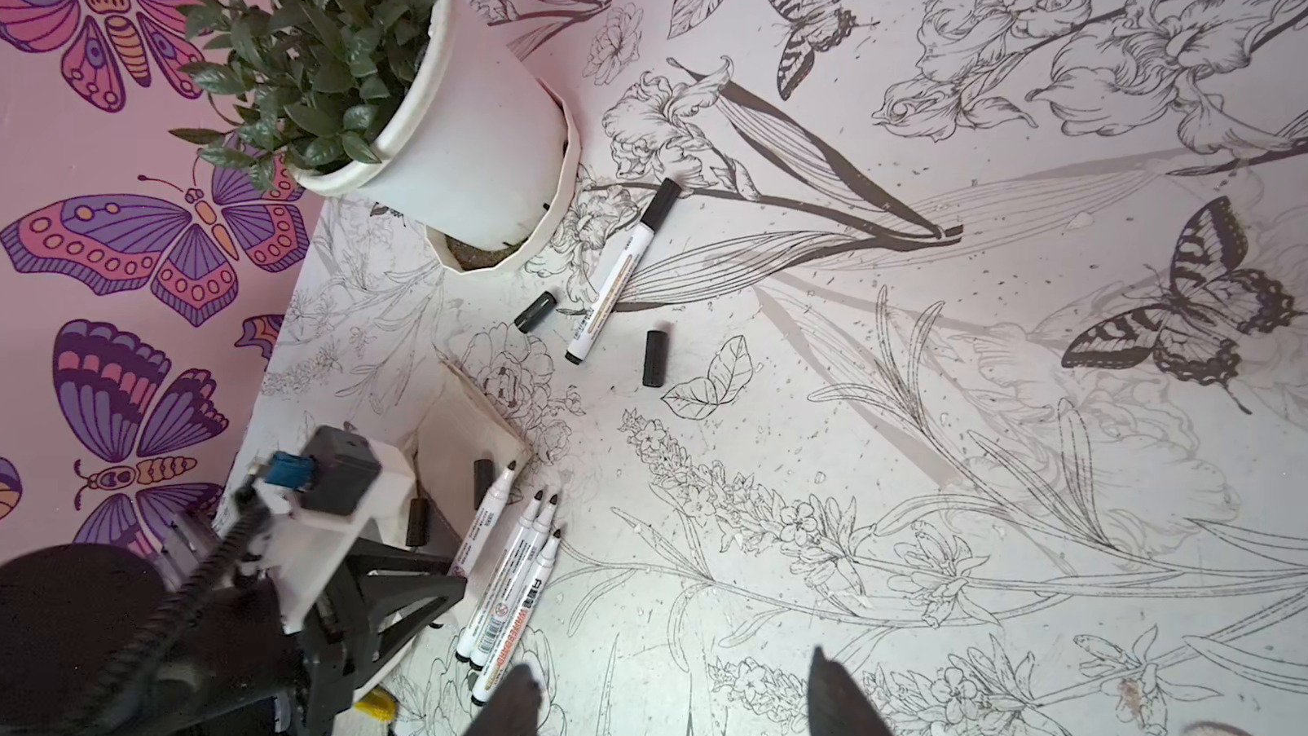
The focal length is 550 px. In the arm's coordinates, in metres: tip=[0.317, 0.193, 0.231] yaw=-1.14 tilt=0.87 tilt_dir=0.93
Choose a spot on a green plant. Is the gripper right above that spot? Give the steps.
Green plant: at (323, 57)
Spot straight below the gripper: (878, 596)
Offset right in the image: about -0.243 m
Offset up in the image: about 0.275 m
Image right, in the arm's axes = (cos(yaw), sin(yaw)) = (cos(-1.14), sin(-1.14)) = (0.418, -0.909)
Image up, in the arm's axes = (-sin(yaw), cos(yaw)) = (0.909, 0.418)
Move = offset right * image right + offset up * image up = -0.243 * (0.418, -0.909) + 0.275 * (0.909, 0.418) = (0.148, 0.336) m
Goal = tip + move = (0.317, 0.193) + (0.148, 0.336) = (0.465, 0.529) m
Distance to move = sqrt(0.148^2 + 0.336^2) = 0.367 m
Lined up (within 0.02 m)? 0.367 >= 0.02, so no
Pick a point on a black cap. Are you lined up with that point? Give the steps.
Black cap: at (546, 301)
Spot straight below the gripper: (878, 596)
Offset right in the image: about -0.217 m
Offset up in the image: about 0.191 m
Image right, in the arm's axes = (cos(yaw), sin(yaw)) = (cos(-1.14), sin(-1.14)) = (0.418, -0.909)
Image up, in the arm's axes = (-sin(yaw), cos(yaw)) = (0.909, 0.418)
Move = offset right * image right + offset up * image up = -0.217 * (0.418, -0.909) + 0.191 * (0.909, 0.418) = (0.083, 0.277) m
Goal = tip + move = (0.317, 0.193) + (0.083, 0.277) = (0.400, 0.470) m
Distance to move = sqrt(0.083^2 + 0.277^2) = 0.289 m
Lined up (within 0.02 m)? 0.289 >= 0.02, so no
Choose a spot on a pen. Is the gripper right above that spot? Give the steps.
Pen: at (665, 196)
Spot straight below the gripper: (878, 596)
Offset right in the image: about -0.113 m
Offset up in the image: about 0.241 m
Image right, in the arm's axes = (cos(yaw), sin(yaw)) = (cos(-1.14), sin(-1.14)) = (0.418, -0.909)
Image up, in the arm's axes = (-sin(yaw), cos(yaw)) = (0.909, 0.418)
Move = offset right * image right + offset up * image up = -0.113 * (0.418, -0.909) + 0.241 * (0.909, 0.418) = (0.172, 0.203) m
Goal = tip + move = (0.317, 0.193) + (0.172, 0.203) = (0.489, 0.396) m
Distance to move = sqrt(0.172^2 + 0.203^2) = 0.266 m
Lined up (within 0.02 m)? 0.266 >= 0.02, so no
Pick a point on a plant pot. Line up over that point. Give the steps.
Plant pot: at (469, 148)
Spot straight below the gripper: (878, 596)
Offset right in the image: about -0.211 m
Offset up in the image: about 0.258 m
Image right, in the arm's axes = (cos(yaw), sin(yaw)) = (cos(-1.14), sin(-1.14)) = (0.418, -0.909)
Image up, in the arm's axes = (-sin(yaw), cos(yaw)) = (0.909, 0.418)
Move = offset right * image right + offset up * image up = -0.211 * (0.418, -0.909) + 0.258 * (0.909, 0.418) = (0.146, 0.300) m
Goal = tip + move = (0.317, 0.193) + (0.146, 0.300) = (0.463, 0.493) m
Distance to move = sqrt(0.146^2 + 0.300^2) = 0.334 m
Already lined up (within 0.02 m)? 0.334 >= 0.02, so no
